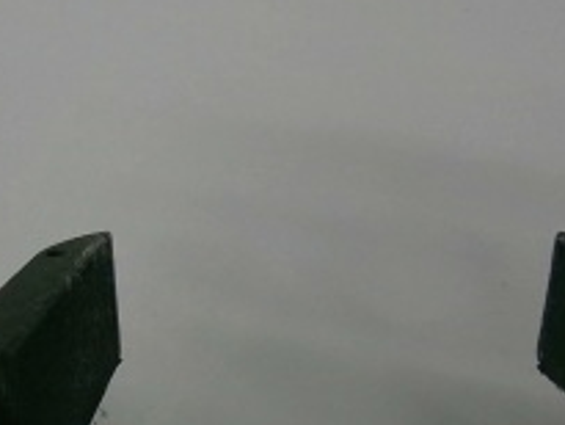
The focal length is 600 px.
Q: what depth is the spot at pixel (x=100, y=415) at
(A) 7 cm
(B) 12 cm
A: (B)
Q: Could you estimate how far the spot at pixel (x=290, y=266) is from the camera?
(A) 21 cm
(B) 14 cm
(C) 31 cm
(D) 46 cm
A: (B)
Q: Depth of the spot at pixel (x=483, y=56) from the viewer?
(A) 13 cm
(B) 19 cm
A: (B)
